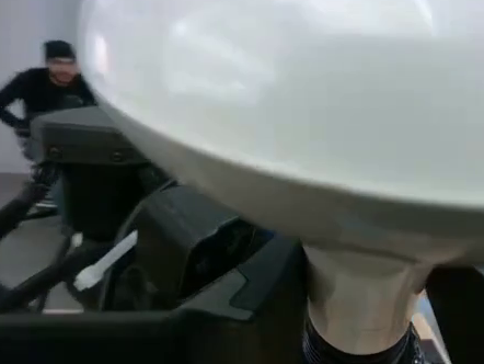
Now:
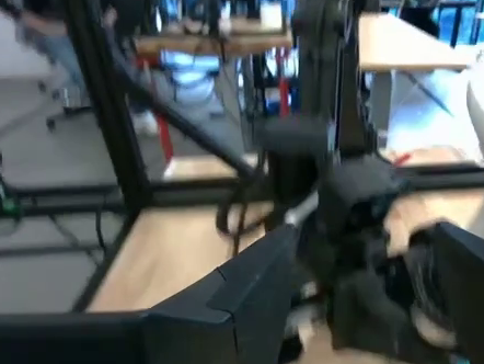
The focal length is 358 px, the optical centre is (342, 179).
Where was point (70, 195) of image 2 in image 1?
out of view
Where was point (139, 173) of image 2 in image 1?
out of view
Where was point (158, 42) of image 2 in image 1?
hidden
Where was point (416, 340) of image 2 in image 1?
out of view
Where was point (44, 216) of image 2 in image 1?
out of view
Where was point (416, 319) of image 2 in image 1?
out of view
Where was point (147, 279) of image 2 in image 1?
out of view
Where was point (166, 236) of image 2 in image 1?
out of view
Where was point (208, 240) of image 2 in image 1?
out of view
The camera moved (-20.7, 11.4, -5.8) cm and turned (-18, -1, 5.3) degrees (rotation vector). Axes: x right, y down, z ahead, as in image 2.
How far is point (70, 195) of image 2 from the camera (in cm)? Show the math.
In image 1: out of view, so can't triangulate
Estimated depth ≈ 66.7 cm
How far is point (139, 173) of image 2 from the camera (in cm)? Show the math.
In image 1: out of view, so can't triangulate
Estimated depth ≈ 60.6 cm
